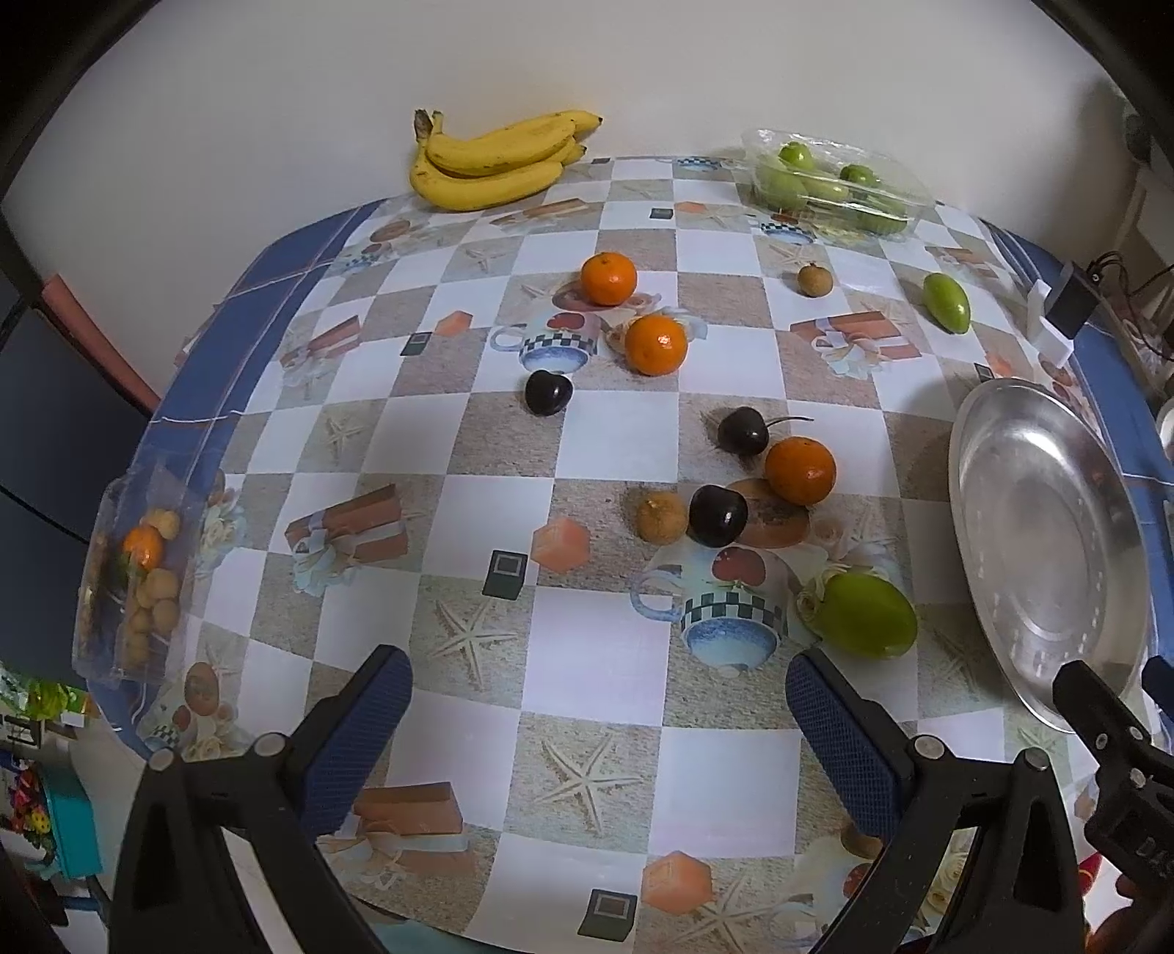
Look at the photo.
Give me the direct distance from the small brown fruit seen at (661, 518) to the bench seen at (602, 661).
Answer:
7.3cm.
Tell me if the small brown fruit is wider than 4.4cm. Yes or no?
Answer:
No.
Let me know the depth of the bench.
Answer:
20.5cm.
